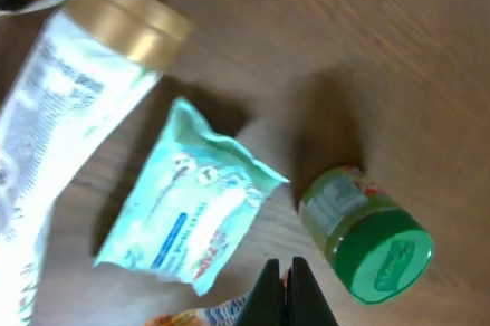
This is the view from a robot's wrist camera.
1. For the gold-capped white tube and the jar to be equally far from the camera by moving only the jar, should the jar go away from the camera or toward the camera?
Toward the camera
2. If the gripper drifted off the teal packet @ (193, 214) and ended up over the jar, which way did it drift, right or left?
Right
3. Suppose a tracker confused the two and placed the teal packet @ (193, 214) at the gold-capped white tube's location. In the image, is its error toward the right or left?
Left
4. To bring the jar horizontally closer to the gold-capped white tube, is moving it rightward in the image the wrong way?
Yes
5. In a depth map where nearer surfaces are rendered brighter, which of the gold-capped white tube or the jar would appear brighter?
The gold-capped white tube
